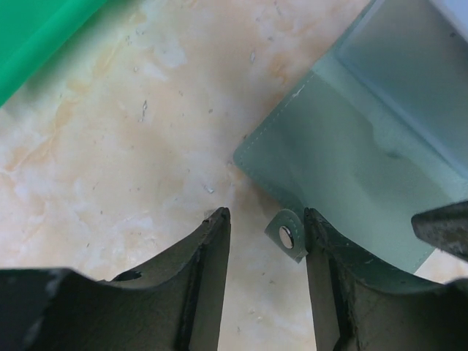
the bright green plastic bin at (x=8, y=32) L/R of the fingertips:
Left
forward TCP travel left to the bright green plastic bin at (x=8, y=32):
0.04 m
